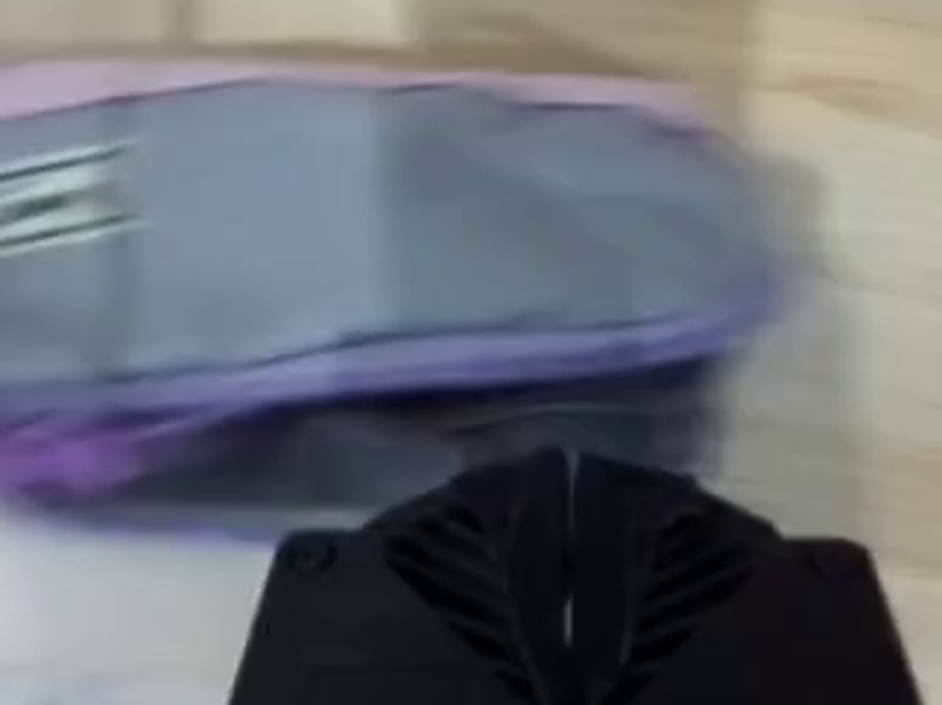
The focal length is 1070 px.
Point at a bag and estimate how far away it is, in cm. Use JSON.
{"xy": [320, 282], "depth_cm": 21.7}
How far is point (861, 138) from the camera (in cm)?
29.1
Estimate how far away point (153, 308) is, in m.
0.219
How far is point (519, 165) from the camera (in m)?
0.229
